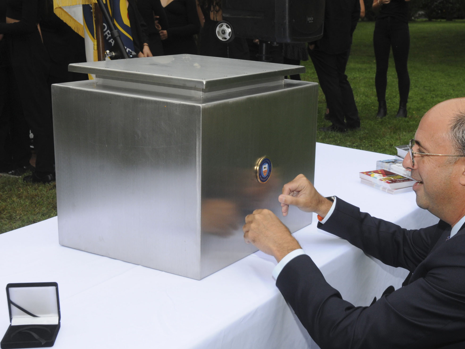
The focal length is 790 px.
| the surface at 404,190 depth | 217.8 centimeters. |
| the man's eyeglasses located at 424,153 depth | 157.5 centimeters. |
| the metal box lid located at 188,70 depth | 156.3 centimeters. |
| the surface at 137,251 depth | 158.9 centimeters. |
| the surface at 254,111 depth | 156.4 centimeters. |
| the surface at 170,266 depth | 156.3 centimeters. |
